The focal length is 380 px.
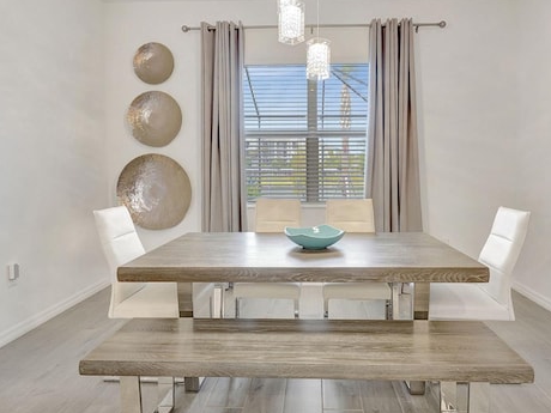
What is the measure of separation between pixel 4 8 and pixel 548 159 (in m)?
4.15

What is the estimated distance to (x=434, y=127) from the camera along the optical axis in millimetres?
3571

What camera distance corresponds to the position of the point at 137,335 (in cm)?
169

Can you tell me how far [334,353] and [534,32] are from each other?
3.34m

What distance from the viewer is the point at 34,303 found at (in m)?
2.97

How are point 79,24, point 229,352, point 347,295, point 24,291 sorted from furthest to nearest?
1. point 79,24
2. point 24,291
3. point 347,295
4. point 229,352

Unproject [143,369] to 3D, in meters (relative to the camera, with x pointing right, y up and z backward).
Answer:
(-0.48, -0.59, -1.47)

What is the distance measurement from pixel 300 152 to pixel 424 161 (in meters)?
1.22

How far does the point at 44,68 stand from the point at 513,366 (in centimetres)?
349

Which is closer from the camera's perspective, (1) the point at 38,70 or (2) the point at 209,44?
(1) the point at 38,70

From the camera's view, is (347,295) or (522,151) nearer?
(347,295)

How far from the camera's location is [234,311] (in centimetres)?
267

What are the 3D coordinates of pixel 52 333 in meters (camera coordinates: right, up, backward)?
(-1.54, -0.88, -2.84)

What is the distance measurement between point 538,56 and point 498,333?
232 cm

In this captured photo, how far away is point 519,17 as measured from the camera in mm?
3355

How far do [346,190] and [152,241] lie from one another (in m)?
2.00

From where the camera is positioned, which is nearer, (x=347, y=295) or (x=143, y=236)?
(x=347, y=295)

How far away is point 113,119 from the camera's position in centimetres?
389

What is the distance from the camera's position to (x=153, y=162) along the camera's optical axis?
3843 millimetres

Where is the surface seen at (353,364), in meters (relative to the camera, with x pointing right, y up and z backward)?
(0.28, -0.56, -1.38)

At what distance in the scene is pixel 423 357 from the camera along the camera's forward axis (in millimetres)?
1398

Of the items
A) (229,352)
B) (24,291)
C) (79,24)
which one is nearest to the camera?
(229,352)

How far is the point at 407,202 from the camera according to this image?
3505 millimetres
